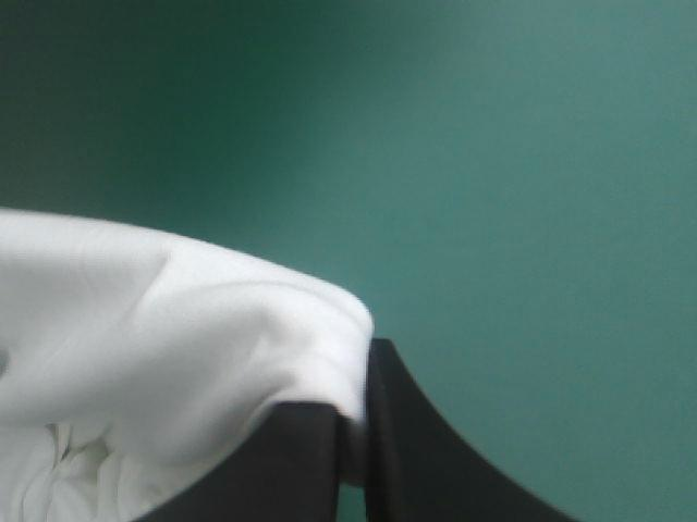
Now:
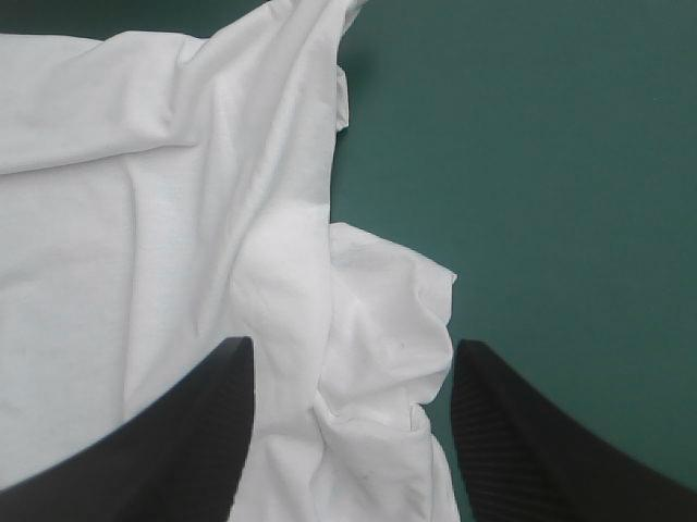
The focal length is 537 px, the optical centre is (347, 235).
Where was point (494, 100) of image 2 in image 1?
[559, 197]
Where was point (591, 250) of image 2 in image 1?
[647, 334]
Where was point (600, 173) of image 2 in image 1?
[652, 268]
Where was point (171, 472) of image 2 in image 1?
on the gripper
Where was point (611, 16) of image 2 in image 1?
[657, 146]
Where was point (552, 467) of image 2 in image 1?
on the gripper
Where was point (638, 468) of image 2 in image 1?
on the gripper
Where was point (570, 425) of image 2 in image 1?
on the gripper
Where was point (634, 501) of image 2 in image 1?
on the gripper
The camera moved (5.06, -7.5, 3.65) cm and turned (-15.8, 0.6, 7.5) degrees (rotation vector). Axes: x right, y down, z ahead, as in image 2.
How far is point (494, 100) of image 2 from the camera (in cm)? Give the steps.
Match in image 1: (559, 197)
Lens distortion: small
With the camera's turn undone = (559, 197) rotated by (15.8, -0.6, -7.5) degrees = (549, 12)
Disparity in y = 12 - 100 = -88 px
Pixels from centre = 12 - 235 = -223 px
Depth = (focal length * move down - pixels from centre * move ahead) / disparity = (537 * (-7.5) - (-223) * 3.65) / (-88) = (-4027.5 - (-813.95)) / (-88) = -3213.55 / (-88) = 36.5 cm
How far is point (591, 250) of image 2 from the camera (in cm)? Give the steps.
Match in image 1: (647, 334)
Lens distortion: small
With the camera's turn undone = (647, 334) rotated by (15.8, -0.6, -7.5) degrees = (640, 146)
Disparity in y = 146 - 250 = -104 px
Pixels from centre = 146 - 235 = -89 px
Depth = (focal length * move down - pixels from centre * move ahead) / disparity = (537 * (-7.5) - (-89) * 3.65) / (-104) = (-4027.5 - (-324.85)) / (-104) = -3702.65 / (-104) = 35.6 cm
